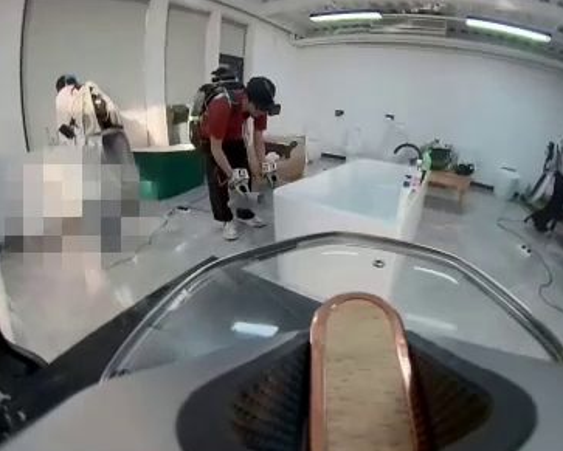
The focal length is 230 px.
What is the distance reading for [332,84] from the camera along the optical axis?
13.448 ft

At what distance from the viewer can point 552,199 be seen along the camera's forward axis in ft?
4.762

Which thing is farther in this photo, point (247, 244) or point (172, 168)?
point (172, 168)

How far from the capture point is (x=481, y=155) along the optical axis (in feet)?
9.393

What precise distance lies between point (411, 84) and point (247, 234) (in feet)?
12.225

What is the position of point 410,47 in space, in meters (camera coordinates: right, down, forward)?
(2.009, -3.152, 2.969)

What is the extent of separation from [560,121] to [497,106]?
3.911 ft

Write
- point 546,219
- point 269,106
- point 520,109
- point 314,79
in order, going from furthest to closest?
point 314,79, point 520,109, point 546,219, point 269,106

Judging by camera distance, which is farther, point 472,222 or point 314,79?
point 314,79

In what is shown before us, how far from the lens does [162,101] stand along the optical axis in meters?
2.927

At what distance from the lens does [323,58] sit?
4.011 meters

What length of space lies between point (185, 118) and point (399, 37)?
3.601m

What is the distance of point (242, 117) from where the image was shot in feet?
5.389

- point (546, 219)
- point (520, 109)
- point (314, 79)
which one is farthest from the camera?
point (314, 79)

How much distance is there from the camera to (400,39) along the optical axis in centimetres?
281.0

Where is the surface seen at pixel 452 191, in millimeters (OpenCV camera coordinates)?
(2616, -536, 2943)

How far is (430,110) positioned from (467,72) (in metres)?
0.946

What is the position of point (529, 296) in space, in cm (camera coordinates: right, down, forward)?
(167.5, 55.3, 99.7)

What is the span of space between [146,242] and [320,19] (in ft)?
12.355

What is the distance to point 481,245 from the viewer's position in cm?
161.7

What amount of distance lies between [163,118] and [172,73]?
66.3 centimetres

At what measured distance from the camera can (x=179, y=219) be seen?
232.1 cm

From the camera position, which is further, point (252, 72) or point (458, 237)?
point (252, 72)
